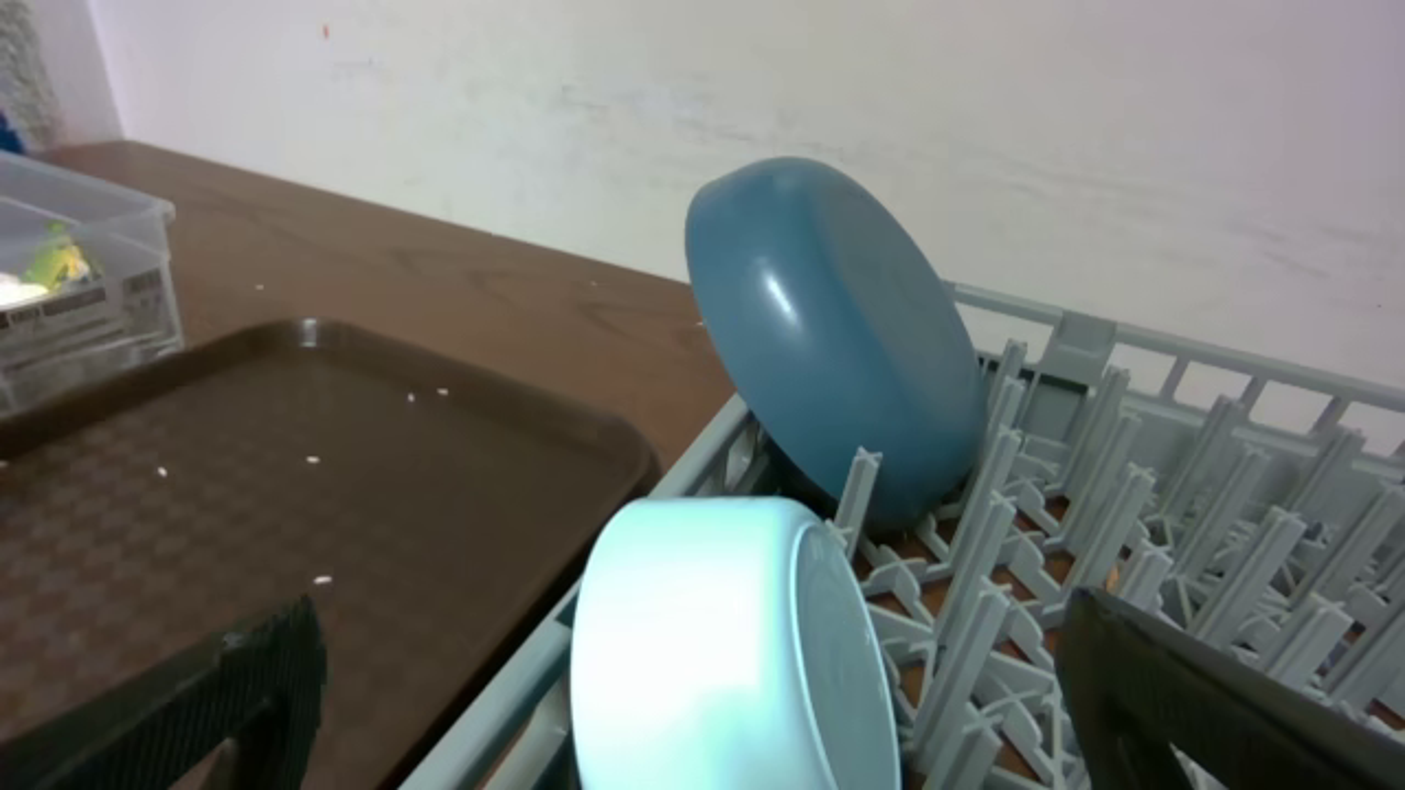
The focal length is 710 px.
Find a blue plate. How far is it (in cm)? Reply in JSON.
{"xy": [837, 330], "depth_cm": 28.8}
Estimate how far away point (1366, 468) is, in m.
0.38
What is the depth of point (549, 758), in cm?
18.4
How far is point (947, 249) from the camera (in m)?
0.56
